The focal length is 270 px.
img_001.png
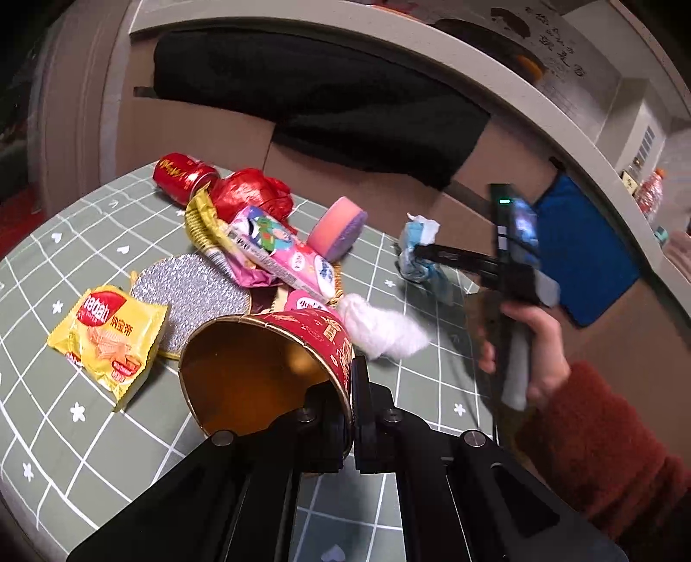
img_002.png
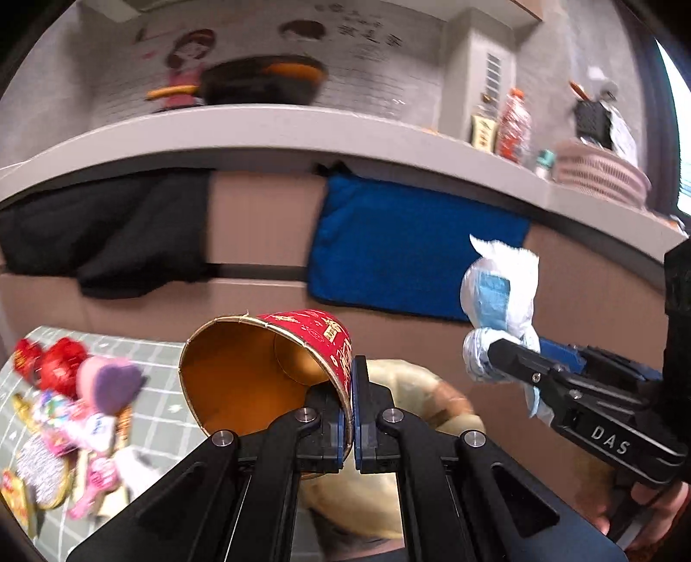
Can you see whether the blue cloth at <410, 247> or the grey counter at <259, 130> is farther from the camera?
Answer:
The blue cloth is the farther one.
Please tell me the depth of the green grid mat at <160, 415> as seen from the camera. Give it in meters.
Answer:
Maybe 0.242 m.
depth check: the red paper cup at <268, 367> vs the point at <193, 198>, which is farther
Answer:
the point at <193, 198>
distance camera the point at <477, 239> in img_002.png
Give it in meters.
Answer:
0.386 m.
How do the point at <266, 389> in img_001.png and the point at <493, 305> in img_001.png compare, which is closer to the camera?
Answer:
That would be the point at <266, 389> in img_001.png.
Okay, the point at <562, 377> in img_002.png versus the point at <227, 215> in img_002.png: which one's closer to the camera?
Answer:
Going with the point at <562, 377> in img_002.png.
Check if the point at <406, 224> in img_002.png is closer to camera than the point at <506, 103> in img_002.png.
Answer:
Yes
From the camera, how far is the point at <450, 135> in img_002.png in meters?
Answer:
That's 0.709 m.
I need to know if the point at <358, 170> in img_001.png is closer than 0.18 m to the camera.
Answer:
No
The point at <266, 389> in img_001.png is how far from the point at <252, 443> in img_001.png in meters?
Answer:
They're about 0.067 m apart.
